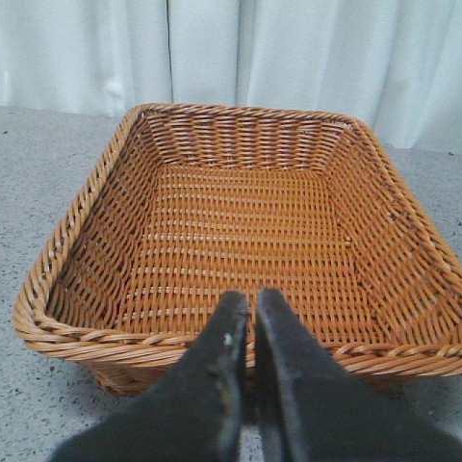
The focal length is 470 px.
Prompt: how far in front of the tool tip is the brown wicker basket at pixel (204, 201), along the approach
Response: About 31.0 centimeters along the axis.

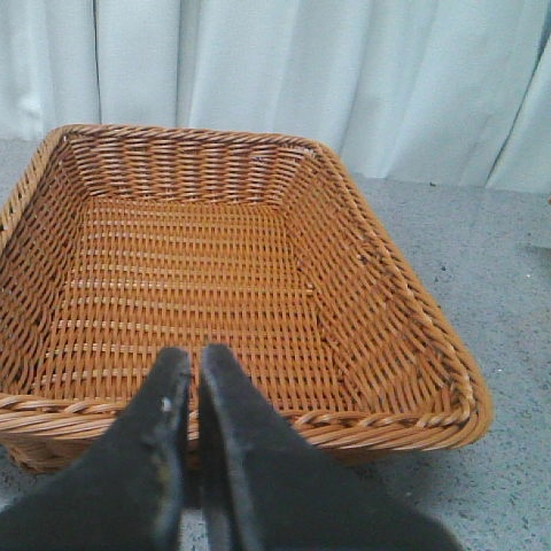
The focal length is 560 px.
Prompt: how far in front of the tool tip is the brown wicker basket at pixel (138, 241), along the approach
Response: About 30.9 centimeters along the axis.

